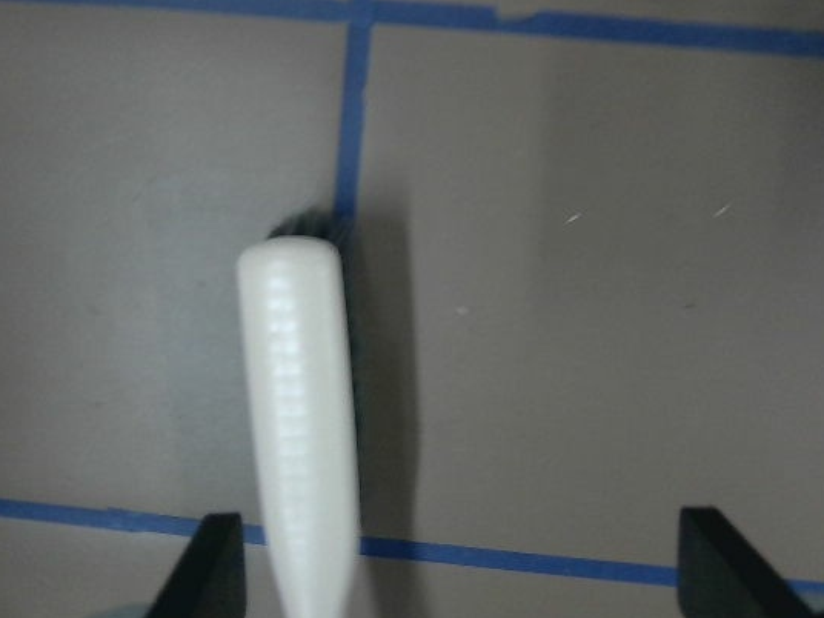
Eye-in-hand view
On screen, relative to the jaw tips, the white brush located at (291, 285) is higher.
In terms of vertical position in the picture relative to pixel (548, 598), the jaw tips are further up.
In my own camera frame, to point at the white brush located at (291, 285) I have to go up.
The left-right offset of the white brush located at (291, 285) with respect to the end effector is 5.4 cm left.
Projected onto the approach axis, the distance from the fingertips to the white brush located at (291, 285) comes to 10.0 cm.
